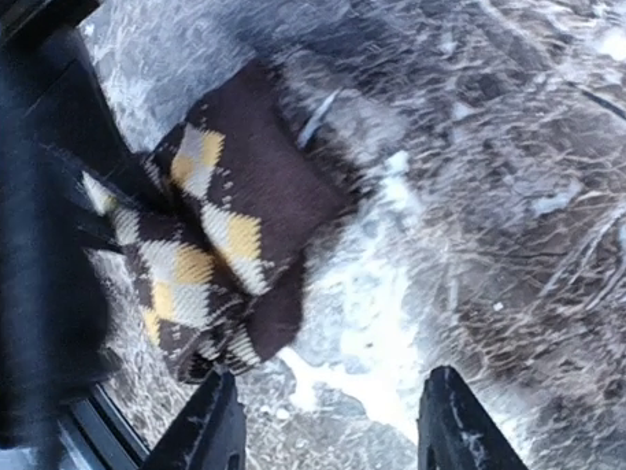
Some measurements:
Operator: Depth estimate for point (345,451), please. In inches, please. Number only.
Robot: 6.1
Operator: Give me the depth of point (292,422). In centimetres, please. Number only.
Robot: 16.4
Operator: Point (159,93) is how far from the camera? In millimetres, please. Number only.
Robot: 186
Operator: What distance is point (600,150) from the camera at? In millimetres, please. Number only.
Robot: 113
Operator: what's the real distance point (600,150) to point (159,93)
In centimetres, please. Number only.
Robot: 16.7
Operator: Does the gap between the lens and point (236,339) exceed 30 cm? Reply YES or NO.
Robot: NO.
